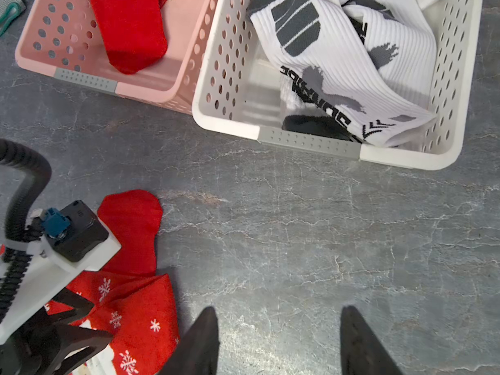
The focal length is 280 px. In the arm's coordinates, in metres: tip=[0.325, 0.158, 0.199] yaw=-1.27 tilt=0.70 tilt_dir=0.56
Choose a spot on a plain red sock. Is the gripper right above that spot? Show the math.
Plain red sock: at (132, 227)
Going straight down, the gripper lands at: (317, 263)
Offset right in the image ≈ -0.213 m
Offset up in the image ≈ 0.032 m
Image right, in the arm's axes = (cos(yaw), sin(yaw)) = (cos(-1.27), sin(-1.27)) = (0.296, -0.955)
Image up, in the arm's axes = (-sin(yaw), cos(yaw)) = (0.955, 0.296)
Move = offset right × image right + offset up × image up = -0.213 × (0.296, -0.955) + 0.032 × (0.955, 0.296) = (-0.032, 0.213) m
Goal = tip + move = (0.325, 0.158) + (-0.032, 0.213) = (0.293, 0.371) m
Distance to move = √((-0.032)² + 0.213²) = 0.215 m
Lined up (within 0.02 m)? 0.215 ≥ 0.02, so no
